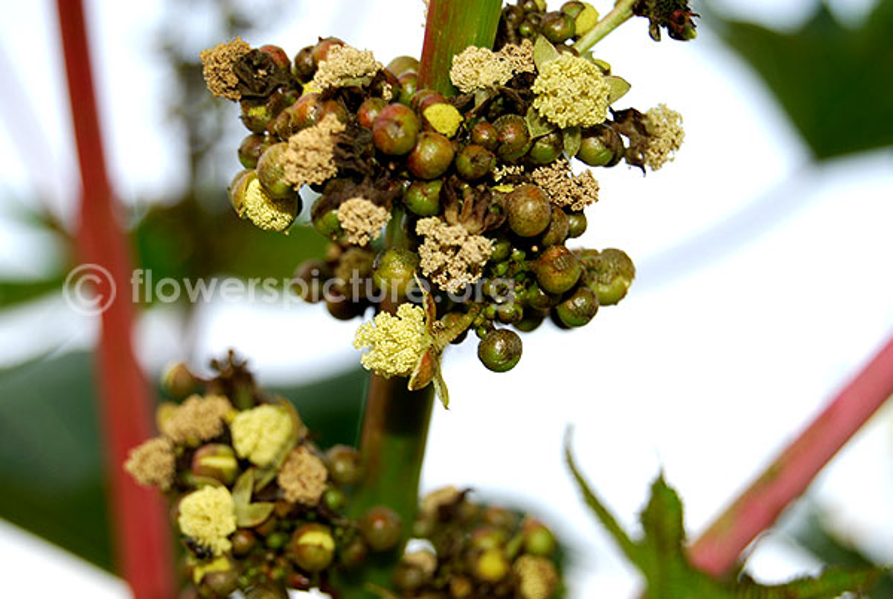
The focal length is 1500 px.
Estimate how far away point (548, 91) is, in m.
0.21
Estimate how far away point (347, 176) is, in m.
0.21
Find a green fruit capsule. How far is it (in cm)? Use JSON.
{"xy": [274, 172], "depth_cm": 21.5}
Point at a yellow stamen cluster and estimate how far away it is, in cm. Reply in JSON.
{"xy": [572, 93], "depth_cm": 20.7}
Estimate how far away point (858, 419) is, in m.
0.27
